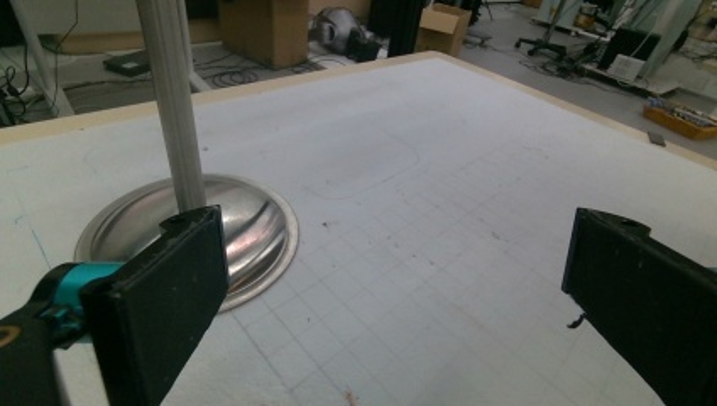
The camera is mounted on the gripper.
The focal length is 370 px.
The point at column 695, row 75 lies at roughly 308.6 cm from the camera.
The point at column 653, row 298 and the point at column 339, row 188 are 28.2 cm apart.
The estimated depth of the point at column 237, row 330 from the camera is 21.1 cm.
As far as I can tell, the point at column 457, row 246 is 29.8 cm from the camera.
